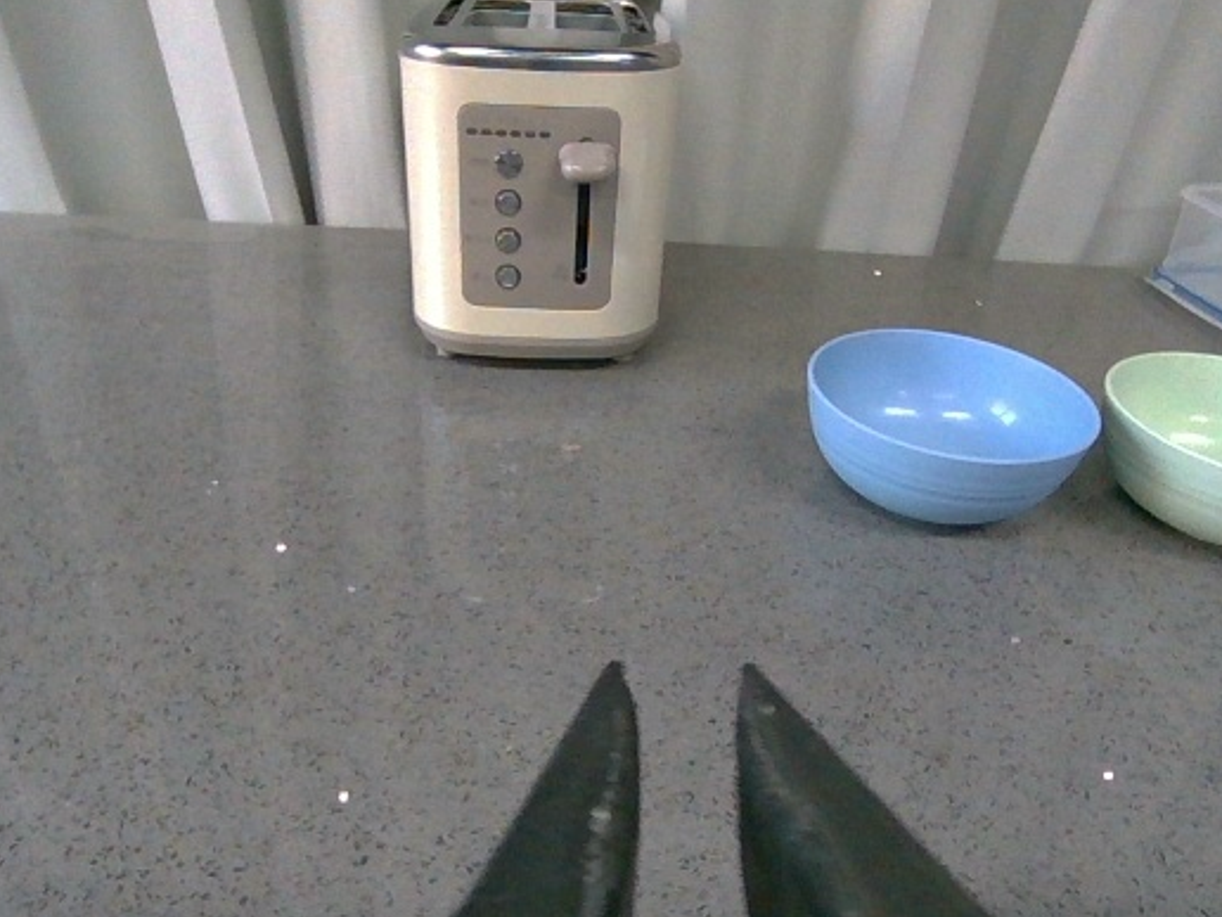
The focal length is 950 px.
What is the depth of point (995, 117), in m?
0.751
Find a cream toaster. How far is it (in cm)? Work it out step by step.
Position in the image: (538, 98)
Endpoints: (408, 176), (669, 176)
Size in pixels = 669 − 408 = 261 px
Actual size ≈ 14.2 cm
Depth = focal length × actual size ÷ size in pixels = 950 × 14.2 ÷ 261 = 51.7 cm
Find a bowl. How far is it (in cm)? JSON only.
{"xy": [953, 430], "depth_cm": 50.1}
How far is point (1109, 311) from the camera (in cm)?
70.6
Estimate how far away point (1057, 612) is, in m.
0.399
